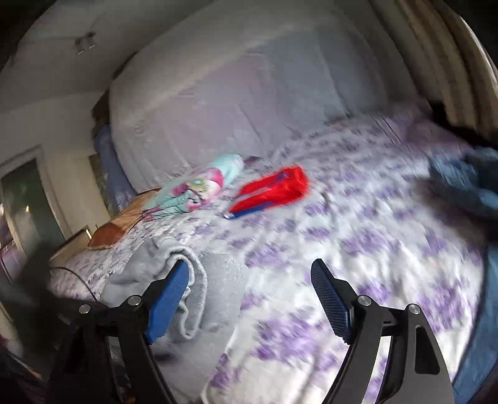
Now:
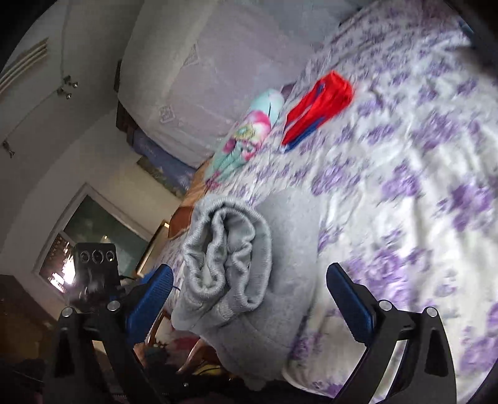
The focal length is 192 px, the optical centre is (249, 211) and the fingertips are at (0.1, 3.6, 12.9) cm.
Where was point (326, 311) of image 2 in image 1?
[244, 352]
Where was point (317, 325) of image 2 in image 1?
[237, 362]
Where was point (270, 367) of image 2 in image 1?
[195, 389]
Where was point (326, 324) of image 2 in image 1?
[245, 361]
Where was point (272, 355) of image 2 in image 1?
[197, 379]
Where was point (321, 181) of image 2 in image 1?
[255, 256]
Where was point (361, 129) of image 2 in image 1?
[301, 225]
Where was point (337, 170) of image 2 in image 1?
[272, 252]
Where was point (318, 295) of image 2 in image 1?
[237, 340]
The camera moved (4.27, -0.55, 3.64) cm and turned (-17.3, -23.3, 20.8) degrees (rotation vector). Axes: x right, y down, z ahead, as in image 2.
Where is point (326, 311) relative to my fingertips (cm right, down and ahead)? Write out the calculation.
Same point in image 1: (244, 352)
Lens distortion: too large to triangulate
Depth by eye ≈ 12.1 cm
Right of the camera ≈ 5.7 cm
Down from the camera ≈ 7.4 cm
Offset = (right, down, depth) - fingertips = (5.7, 7.4, 12.1) - (0.1, 3.6, 12.9) = (5.6, 3.8, -0.8) cm
Between the fingers? no
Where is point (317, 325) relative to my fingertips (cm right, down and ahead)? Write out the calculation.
Same point in image 1: (237, 362)
Lens distortion: too large to triangulate
Depth by eye ≈ 11.7 cm
Right of the camera ≈ 5.0 cm
Down from the camera ≈ 8.4 cm
Offset = (right, down, depth) - fingertips = (5.0, 8.4, 11.7) - (0.1, 3.6, 12.9) = (4.9, 4.8, -1.2) cm
Between the fingers? no
